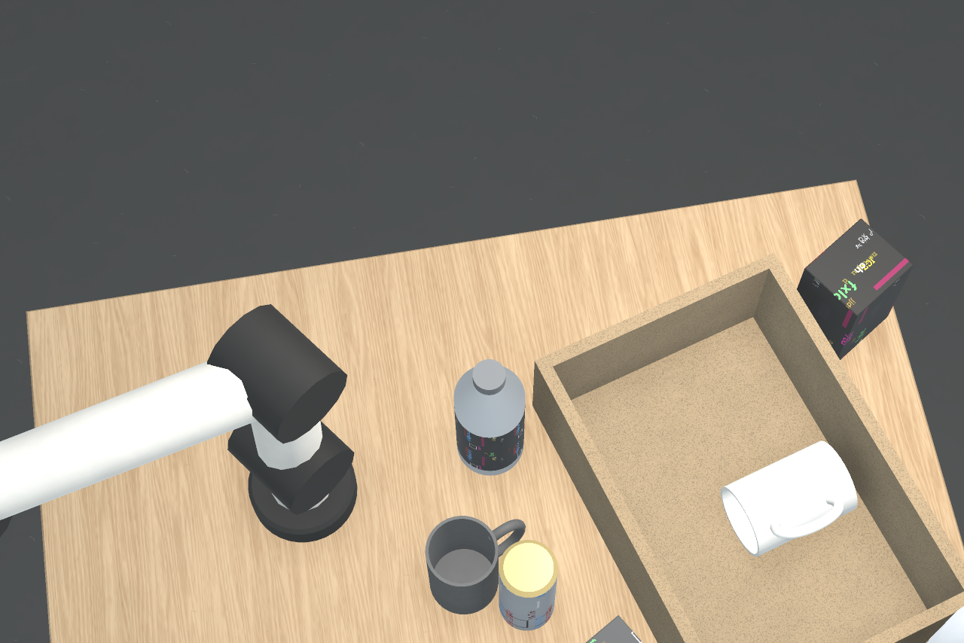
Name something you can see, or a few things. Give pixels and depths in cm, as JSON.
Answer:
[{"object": "box", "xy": [853, 285], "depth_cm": 166.2}]

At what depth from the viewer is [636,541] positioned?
1569 millimetres

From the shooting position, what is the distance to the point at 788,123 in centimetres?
260.7

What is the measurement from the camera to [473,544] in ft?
5.476

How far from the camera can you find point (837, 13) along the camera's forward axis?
2.685 meters

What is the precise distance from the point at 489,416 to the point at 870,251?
410 mm

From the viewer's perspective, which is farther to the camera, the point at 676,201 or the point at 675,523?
the point at 676,201

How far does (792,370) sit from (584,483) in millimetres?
250

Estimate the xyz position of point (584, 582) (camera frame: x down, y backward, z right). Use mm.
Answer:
(253, -1677, 100)

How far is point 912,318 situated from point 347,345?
3.376ft

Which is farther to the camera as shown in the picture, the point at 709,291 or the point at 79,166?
the point at 79,166

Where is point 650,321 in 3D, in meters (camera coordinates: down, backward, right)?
(0.000, -1.655, 0.161)

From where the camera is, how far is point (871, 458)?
1.630 meters

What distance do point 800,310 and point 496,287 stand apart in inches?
12.78

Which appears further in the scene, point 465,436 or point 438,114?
point 438,114

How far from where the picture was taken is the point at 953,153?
8.480 ft

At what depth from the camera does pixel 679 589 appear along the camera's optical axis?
1.671 m

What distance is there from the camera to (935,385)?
2.437 metres
